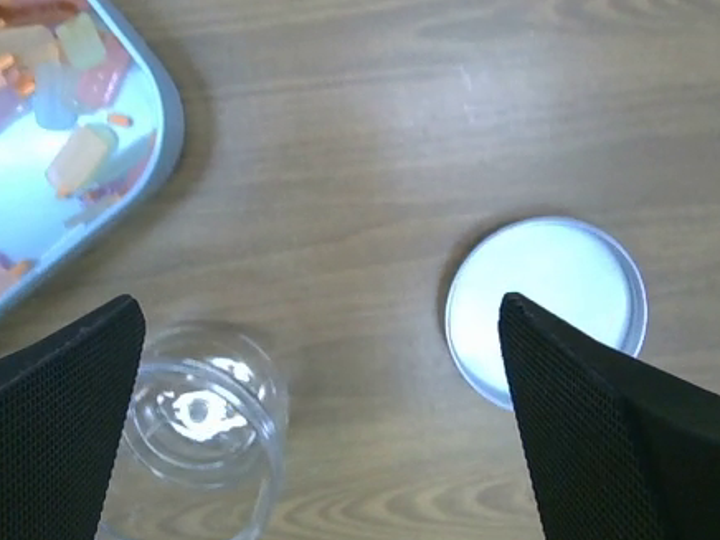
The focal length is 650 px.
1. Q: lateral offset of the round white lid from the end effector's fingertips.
right by 10.3 cm
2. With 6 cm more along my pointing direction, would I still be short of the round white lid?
yes
